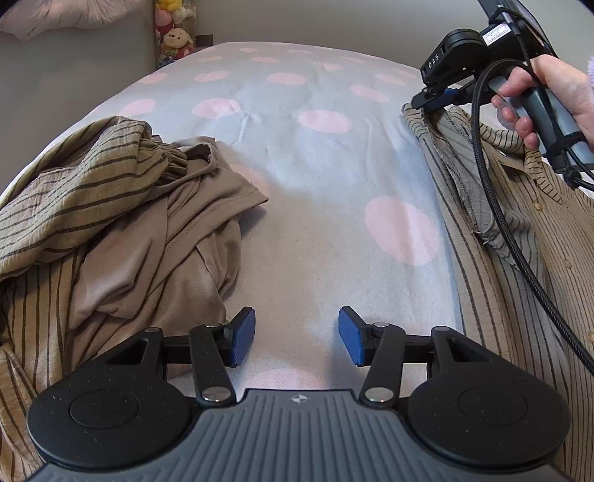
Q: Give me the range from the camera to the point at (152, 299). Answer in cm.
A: 13.2 cm
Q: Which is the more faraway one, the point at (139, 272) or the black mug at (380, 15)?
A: I can't see the black mug here.
